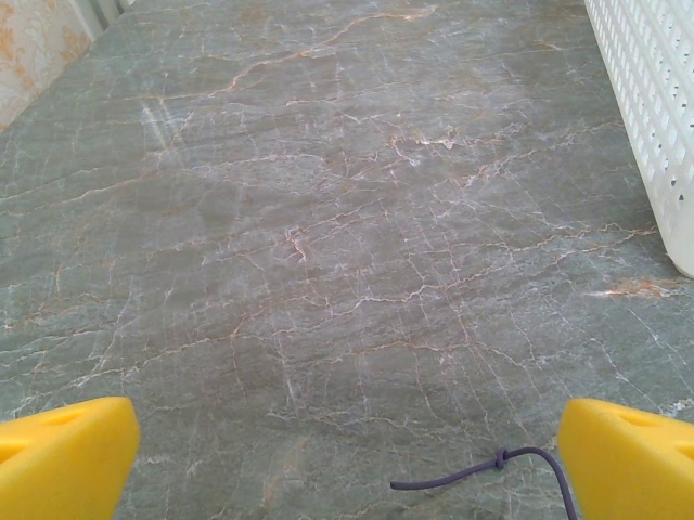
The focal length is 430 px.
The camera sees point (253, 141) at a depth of 26 cm.
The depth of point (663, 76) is 18 cm.
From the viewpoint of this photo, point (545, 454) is 14 cm away.
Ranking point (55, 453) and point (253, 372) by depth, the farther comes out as point (253, 372).
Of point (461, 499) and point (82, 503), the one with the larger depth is point (461, 499).
